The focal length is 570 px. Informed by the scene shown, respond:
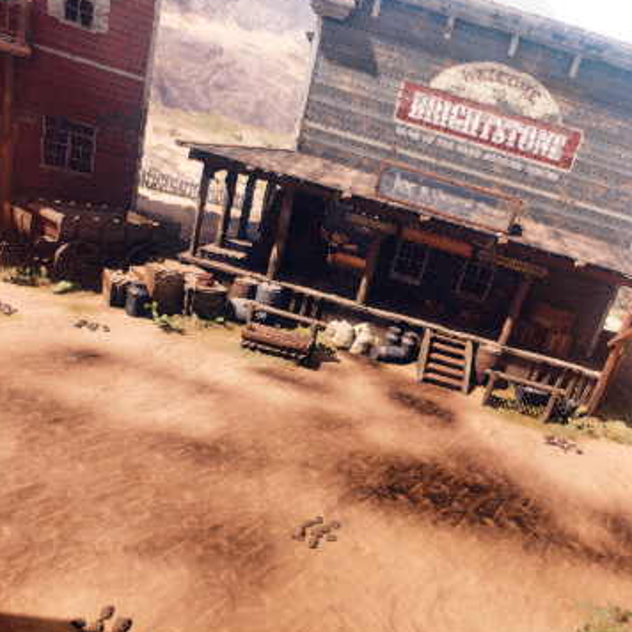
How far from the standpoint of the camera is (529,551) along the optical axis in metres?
7.64

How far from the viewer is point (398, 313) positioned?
51.1ft

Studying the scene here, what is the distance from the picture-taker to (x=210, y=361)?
11902mm

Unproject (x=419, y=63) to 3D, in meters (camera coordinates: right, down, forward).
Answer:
(2.82, -6.51, 15.57)

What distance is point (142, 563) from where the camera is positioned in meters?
6.00

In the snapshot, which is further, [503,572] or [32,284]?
[32,284]

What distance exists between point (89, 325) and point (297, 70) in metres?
55.0

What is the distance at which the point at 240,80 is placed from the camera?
55.9 meters

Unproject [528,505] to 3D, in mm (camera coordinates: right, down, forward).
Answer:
(3593, 3198, 8931)

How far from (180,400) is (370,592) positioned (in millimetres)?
4993

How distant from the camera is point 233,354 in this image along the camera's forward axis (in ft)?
41.3

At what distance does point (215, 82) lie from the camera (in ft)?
179

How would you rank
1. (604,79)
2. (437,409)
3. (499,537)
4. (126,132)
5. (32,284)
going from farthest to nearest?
(126,132), (604,79), (32,284), (437,409), (499,537)

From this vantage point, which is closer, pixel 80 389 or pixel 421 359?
pixel 80 389

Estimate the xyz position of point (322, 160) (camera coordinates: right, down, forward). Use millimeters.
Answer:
(282, -4171, 16394)

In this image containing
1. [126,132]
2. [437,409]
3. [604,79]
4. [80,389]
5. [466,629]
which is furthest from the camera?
[126,132]

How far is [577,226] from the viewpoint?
51.3 ft

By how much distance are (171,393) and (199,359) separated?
1.78 meters

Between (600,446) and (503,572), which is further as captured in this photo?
(600,446)

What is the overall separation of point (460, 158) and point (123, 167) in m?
10.6

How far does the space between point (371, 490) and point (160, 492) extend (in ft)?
9.96

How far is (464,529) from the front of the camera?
7826 millimetres

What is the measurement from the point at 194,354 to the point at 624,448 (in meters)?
10.1
